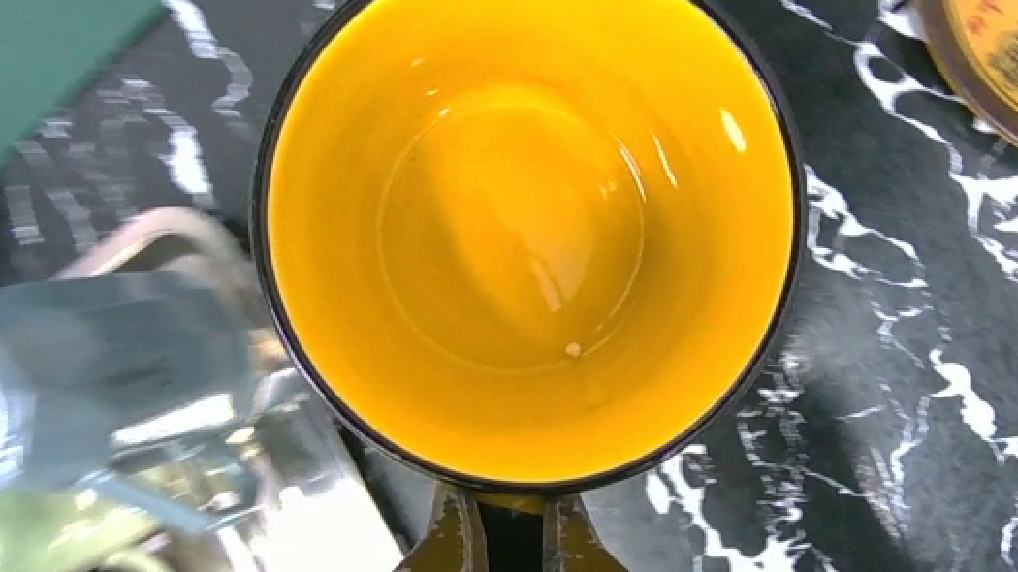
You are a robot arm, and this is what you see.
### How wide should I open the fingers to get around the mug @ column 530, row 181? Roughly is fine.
8 centimetres

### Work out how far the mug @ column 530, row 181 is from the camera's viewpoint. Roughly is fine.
15 centimetres

